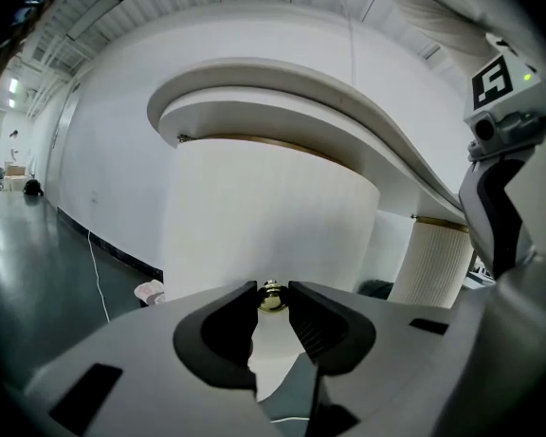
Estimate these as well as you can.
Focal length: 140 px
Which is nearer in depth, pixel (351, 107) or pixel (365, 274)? pixel (351, 107)
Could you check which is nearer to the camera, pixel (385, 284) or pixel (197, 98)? pixel (197, 98)
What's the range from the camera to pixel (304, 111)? 9.4 centimetres
